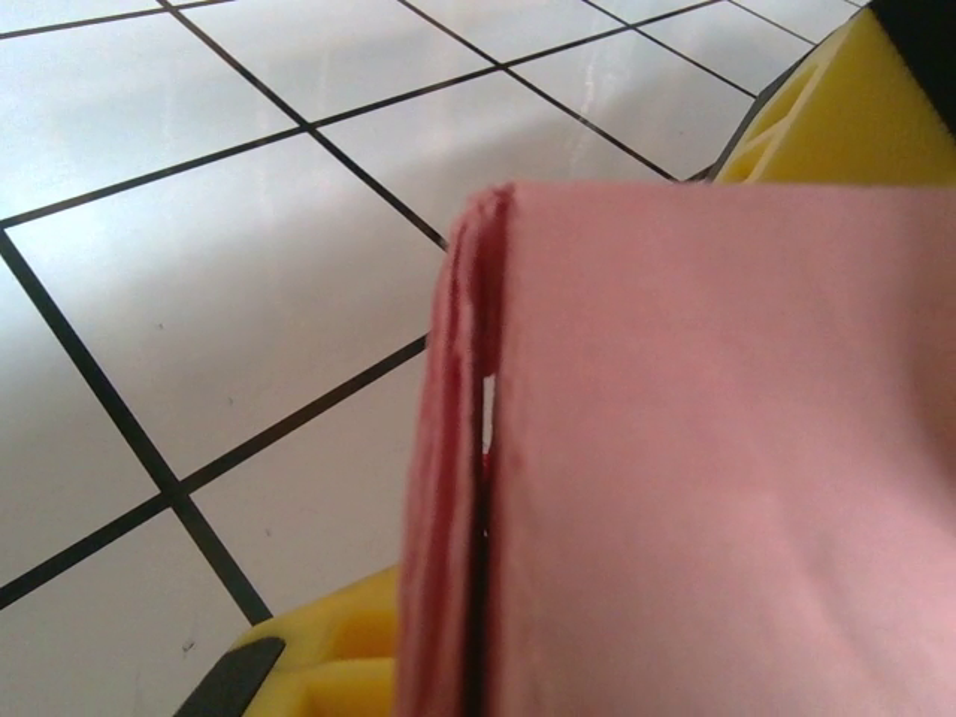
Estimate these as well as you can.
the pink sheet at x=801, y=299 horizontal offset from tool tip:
right: 0.040 metres
